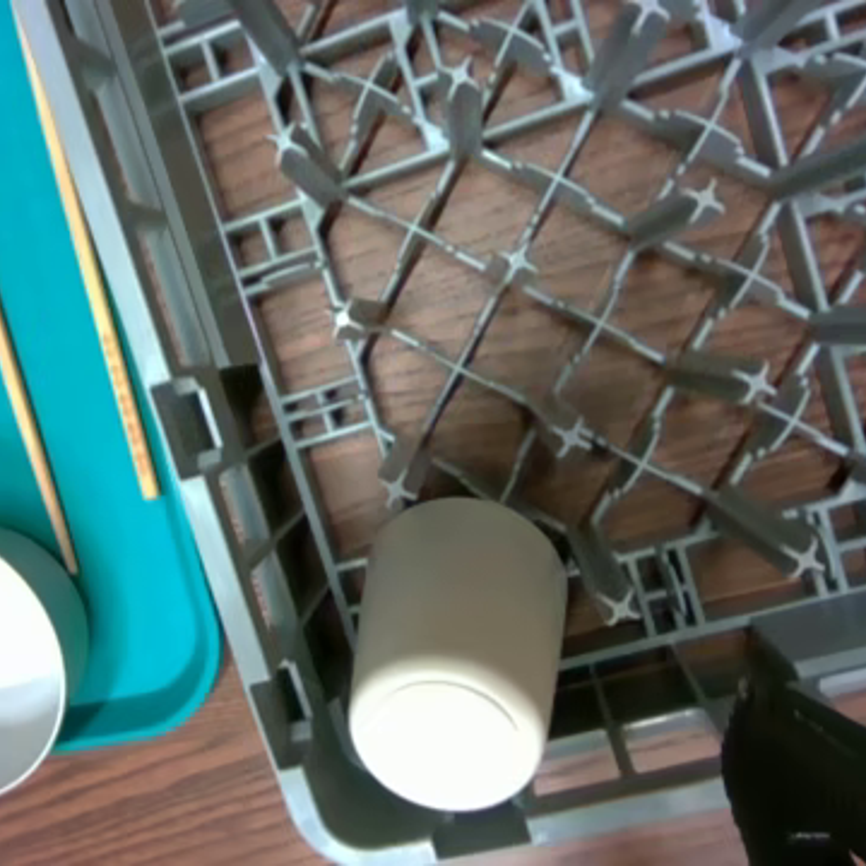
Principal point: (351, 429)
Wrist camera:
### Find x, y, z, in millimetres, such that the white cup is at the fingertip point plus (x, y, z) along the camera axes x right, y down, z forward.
(30, 26, 122)

